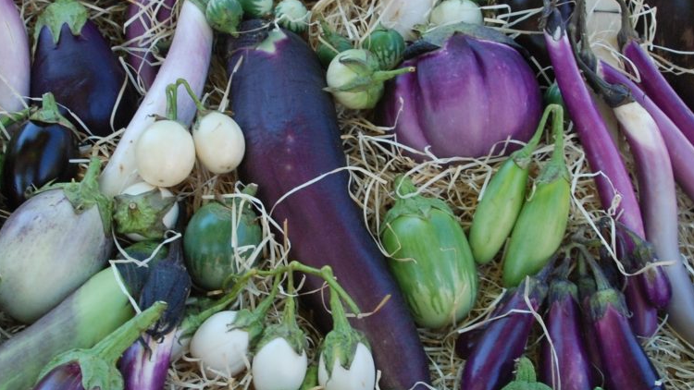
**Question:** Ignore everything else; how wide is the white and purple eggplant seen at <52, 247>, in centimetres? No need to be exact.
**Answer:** Close to 6 cm.

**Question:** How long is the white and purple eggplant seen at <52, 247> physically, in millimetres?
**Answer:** I'd say 111 mm.

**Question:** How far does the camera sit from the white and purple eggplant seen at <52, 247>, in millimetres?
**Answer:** I'd say 829 mm.

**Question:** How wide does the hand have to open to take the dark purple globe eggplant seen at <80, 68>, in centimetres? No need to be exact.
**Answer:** Just about 7 cm.

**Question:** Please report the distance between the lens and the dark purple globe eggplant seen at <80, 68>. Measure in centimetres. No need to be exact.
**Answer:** The depth is 95 cm.

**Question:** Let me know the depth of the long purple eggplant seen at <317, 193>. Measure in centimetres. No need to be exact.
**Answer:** Approximately 90 cm.

